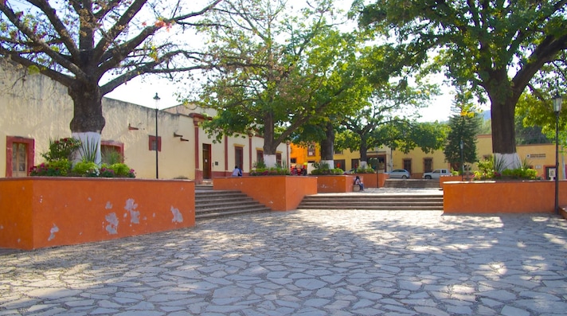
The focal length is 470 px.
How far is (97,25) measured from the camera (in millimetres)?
9703

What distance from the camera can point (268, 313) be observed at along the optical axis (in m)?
4.54

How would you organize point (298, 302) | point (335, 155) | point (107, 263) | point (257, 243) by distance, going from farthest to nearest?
point (335, 155)
point (257, 243)
point (107, 263)
point (298, 302)

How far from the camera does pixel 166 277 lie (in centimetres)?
612

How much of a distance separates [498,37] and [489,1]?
2.27m

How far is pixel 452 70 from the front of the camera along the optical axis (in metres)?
14.0

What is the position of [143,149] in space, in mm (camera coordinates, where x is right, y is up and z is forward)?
(-6446, 419, 21838)

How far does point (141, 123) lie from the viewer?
2166cm

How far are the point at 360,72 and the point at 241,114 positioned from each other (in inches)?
229

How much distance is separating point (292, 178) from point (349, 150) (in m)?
30.3

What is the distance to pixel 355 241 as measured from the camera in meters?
9.09

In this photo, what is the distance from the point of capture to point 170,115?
23.6 meters

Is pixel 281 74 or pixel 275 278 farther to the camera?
pixel 281 74

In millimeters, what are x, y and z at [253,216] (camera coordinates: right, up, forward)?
(-947, -1845, 15195)

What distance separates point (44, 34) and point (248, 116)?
1151cm

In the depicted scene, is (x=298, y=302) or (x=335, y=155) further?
(x=335, y=155)

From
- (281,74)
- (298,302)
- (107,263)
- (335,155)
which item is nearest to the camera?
(298,302)

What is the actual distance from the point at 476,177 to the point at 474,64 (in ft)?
12.5

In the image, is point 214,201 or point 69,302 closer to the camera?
point 69,302

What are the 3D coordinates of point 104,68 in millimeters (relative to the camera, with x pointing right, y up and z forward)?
(-4116, 2060, 10799)

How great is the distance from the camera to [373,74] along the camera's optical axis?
15226 mm

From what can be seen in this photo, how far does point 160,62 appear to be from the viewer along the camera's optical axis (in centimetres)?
1122

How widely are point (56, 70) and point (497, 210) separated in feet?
42.7
